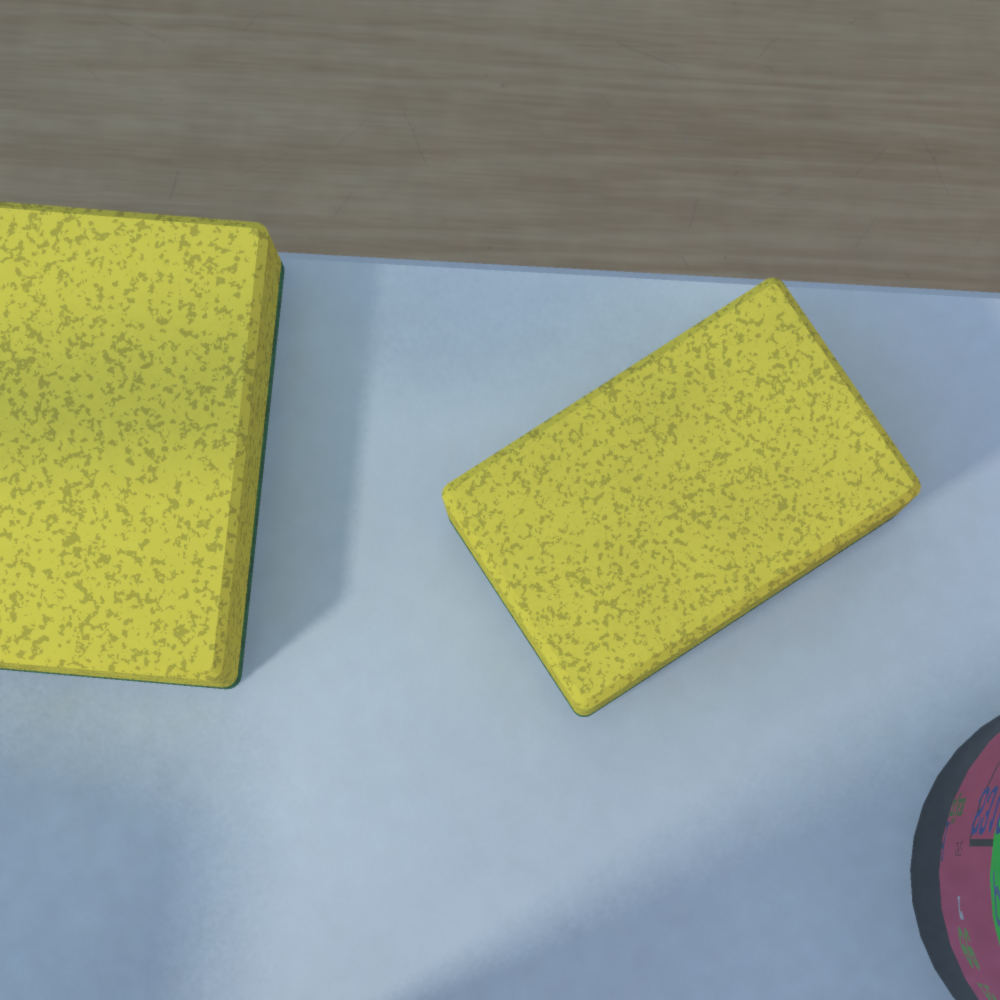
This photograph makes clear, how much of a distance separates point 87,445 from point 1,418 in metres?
0.021

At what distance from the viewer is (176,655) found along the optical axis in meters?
0.497

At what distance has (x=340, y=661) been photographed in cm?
53.0

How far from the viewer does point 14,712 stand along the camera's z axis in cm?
53.0

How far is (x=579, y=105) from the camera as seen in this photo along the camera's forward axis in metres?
1.240

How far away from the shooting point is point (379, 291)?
0.543m

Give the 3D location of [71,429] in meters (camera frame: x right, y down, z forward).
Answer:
(-0.097, -0.016, 0.505)

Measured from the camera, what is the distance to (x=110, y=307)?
20.05 inches

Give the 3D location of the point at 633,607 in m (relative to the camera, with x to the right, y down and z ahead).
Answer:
(0.029, 0.024, 0.494)

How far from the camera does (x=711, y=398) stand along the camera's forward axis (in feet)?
1.643

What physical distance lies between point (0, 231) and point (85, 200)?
0.742 meters

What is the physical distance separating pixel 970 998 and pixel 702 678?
0.311 feet

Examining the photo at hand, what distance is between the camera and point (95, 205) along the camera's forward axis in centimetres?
123.8

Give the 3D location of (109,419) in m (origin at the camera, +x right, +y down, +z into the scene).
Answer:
(-0.088, -0.018, 0.505)

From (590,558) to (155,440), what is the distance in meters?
0.101

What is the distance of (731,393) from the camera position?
0.501m

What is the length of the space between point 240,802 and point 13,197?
0.781m

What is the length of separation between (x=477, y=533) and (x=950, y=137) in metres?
0.804
